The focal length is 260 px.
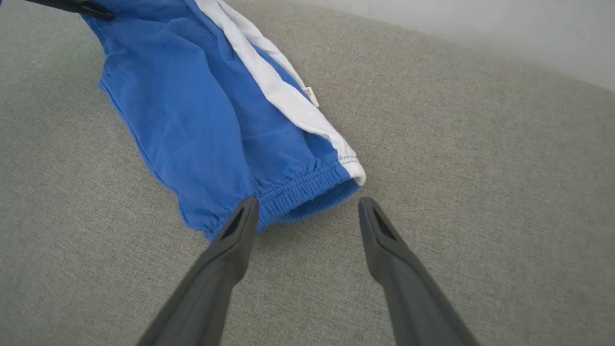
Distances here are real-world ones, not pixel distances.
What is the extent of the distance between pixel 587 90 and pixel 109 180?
1.669 feet

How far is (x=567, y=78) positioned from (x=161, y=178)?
1.446 feet

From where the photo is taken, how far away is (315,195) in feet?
0.57

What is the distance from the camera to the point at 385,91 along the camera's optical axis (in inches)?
10.29

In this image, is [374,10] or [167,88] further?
[374,10]

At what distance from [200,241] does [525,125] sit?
0.32 m

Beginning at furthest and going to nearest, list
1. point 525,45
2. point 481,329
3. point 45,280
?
point 525,45 > point 45,280 > point 481,329

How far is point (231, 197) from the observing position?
6.79 inches

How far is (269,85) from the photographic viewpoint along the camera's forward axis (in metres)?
0.23

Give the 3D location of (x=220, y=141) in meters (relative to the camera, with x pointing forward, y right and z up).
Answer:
(0.193, -0.064, 0.023)

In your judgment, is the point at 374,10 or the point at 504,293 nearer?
the point at 504,293

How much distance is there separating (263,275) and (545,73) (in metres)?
0.38

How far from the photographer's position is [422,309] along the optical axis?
62mm

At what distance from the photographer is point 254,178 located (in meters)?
0.18

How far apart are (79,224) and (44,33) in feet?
0.94

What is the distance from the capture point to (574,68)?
1.198 feet

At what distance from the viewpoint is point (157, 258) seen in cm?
20.4

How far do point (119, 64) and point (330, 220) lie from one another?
25.2 centimetres

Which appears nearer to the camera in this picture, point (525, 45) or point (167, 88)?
point (167, 88)

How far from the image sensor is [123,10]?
26.2 centimetres

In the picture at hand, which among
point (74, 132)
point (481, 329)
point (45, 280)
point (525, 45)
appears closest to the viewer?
point (481, 329)

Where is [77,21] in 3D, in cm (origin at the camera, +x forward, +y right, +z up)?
(32.4, -30.0, 19.7)

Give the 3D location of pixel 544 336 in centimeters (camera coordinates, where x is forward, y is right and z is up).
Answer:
(17.6, 16.9, -11.7)
